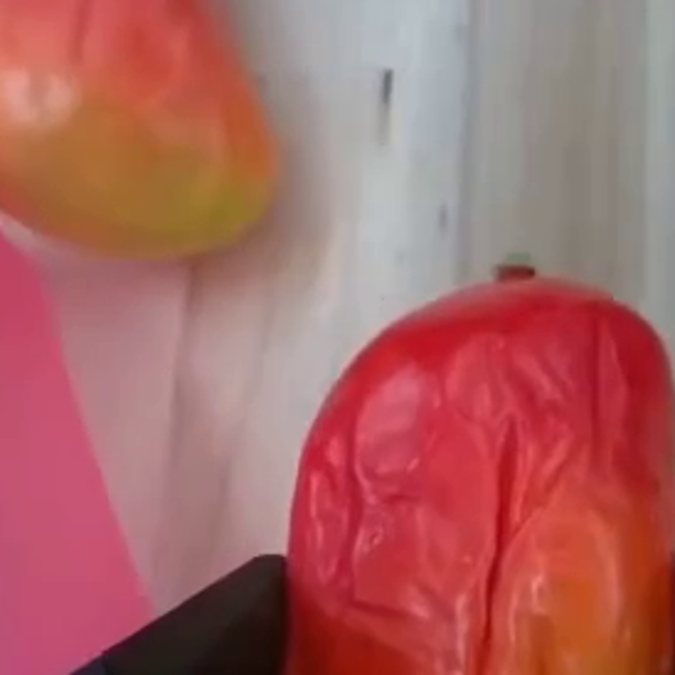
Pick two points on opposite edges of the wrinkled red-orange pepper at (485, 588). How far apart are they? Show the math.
Actual span: about 4.6 cm
Edges: (289, 608), (674, 569)
Span in the image = sqrt((674 - 289)^2 + (608 - 569)^2) = 387 px
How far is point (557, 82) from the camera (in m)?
0.15
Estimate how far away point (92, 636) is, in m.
0.14
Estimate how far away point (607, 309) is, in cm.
9.9
